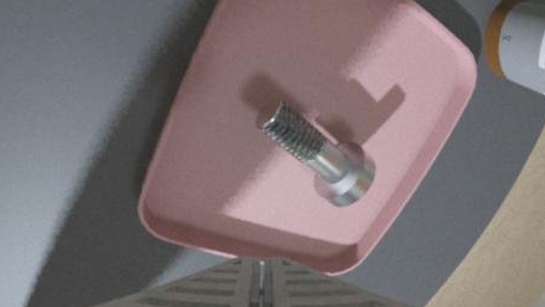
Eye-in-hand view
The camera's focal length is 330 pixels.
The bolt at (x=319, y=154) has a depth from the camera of 17.1 cm.
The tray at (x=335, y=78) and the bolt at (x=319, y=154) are 4.7 cm apart.
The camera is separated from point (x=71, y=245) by 19.9 cm.
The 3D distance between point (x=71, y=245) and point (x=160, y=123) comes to 11.9 cm.
